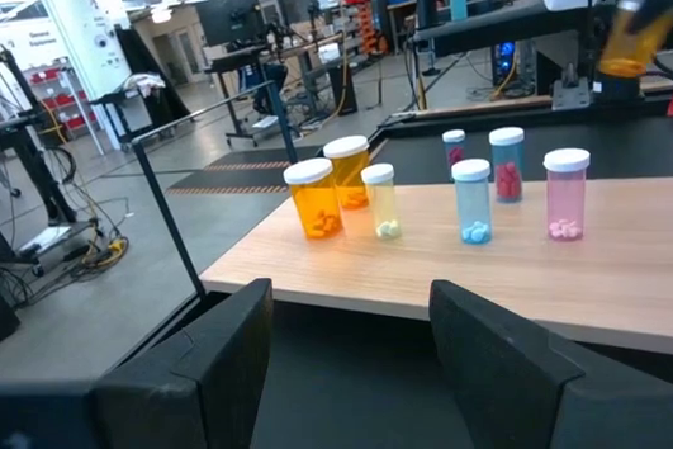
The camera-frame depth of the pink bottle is 0.267 m.
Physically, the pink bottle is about 0.065 m in length.
